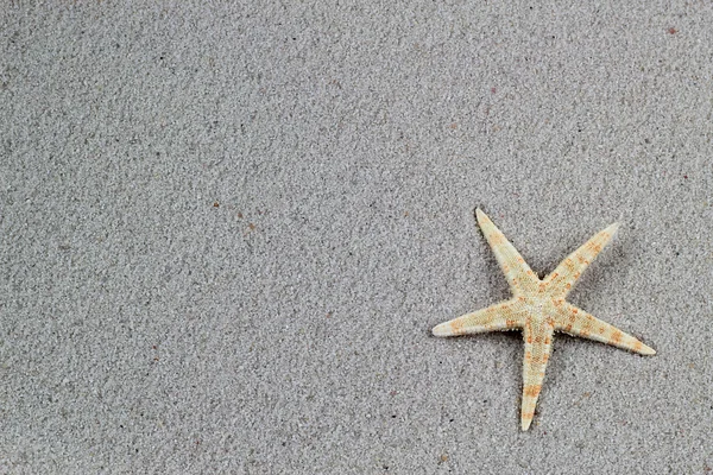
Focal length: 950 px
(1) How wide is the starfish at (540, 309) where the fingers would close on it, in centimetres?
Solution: 6.1 centimetres.
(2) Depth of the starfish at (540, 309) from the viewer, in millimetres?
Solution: 264 millimetres.
